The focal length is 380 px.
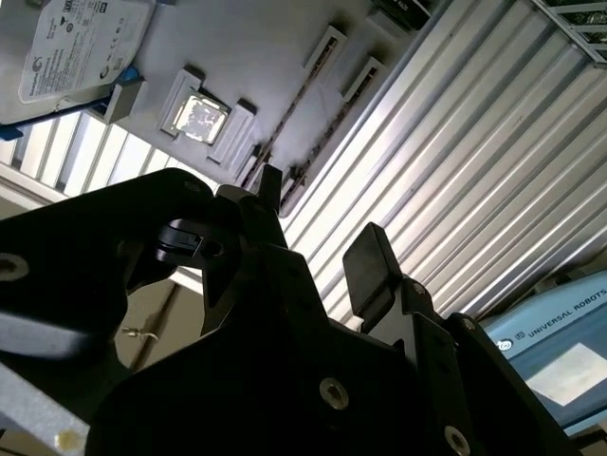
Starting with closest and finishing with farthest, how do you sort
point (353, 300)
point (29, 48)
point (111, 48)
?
point (353, 300) → point (29, 48) → point (111, 48)

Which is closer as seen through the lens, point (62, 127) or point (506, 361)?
point (506, 361)

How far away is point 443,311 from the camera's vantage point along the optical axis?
1.346 ft

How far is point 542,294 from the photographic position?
357mm

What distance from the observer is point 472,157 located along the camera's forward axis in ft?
1.067

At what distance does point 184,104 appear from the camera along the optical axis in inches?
11.50

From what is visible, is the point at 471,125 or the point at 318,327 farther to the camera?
the point at 471,125

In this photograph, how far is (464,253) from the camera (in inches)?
14.70

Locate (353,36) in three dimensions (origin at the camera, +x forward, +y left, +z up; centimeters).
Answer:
(27.6, -3.8, 14.1)

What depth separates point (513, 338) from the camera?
14.77 inches

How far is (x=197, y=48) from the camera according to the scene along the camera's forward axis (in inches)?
11.11

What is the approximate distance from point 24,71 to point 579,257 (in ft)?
1.542

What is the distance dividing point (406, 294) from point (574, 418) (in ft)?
1.613

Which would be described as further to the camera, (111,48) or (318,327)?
(111,48)

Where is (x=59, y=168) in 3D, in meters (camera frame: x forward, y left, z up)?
(0.338, 0.221, 0.053)

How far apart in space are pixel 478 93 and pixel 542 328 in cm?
23.7

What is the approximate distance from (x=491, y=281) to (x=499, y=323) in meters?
0.043

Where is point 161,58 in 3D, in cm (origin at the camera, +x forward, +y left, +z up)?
(28.6, 10.8, 12.9)

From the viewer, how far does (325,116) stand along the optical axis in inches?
12.02

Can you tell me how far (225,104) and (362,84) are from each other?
0.110 m

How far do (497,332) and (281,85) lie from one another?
31.5cm

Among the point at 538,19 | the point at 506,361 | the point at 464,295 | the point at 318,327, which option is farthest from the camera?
the point at 464,295

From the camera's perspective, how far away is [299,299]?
81 millimetres
